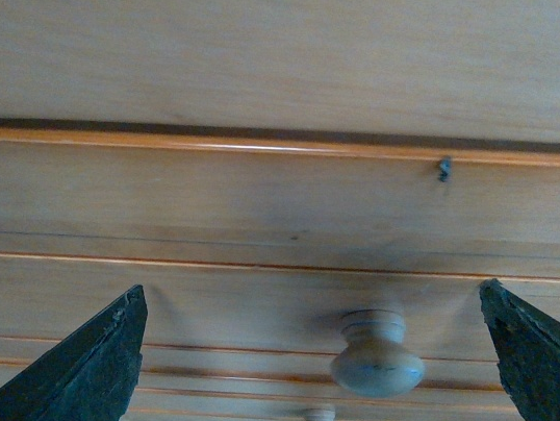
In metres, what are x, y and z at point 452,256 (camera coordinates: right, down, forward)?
(0.037, 0.010, 0.088)

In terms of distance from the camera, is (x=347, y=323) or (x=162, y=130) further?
(x=347, y=323)

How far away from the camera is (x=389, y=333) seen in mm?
112

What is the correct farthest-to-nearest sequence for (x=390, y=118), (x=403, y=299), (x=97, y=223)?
(x=403, y=299)
(x=97, y=223)
(x=390, y=118)

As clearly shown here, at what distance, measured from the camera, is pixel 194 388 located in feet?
0.636

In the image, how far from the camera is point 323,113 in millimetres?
60

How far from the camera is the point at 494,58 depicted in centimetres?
5.4

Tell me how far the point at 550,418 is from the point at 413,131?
63 mm

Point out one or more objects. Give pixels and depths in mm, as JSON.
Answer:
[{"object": "pale knob", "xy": [376, 351], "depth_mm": 107}]

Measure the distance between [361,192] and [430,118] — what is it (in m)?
0.017

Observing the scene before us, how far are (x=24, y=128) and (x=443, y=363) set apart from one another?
0.453ft

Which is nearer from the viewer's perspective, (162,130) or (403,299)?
(162,130)

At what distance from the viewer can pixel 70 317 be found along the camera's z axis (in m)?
0.124

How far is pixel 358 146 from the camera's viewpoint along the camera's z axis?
6.4 cm

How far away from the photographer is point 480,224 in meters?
0.078

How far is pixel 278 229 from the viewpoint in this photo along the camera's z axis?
0.266 ft

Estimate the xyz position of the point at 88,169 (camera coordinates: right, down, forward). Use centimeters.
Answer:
(-3.2, -0.7, 6.9)

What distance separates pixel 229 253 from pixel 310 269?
0.019 metres
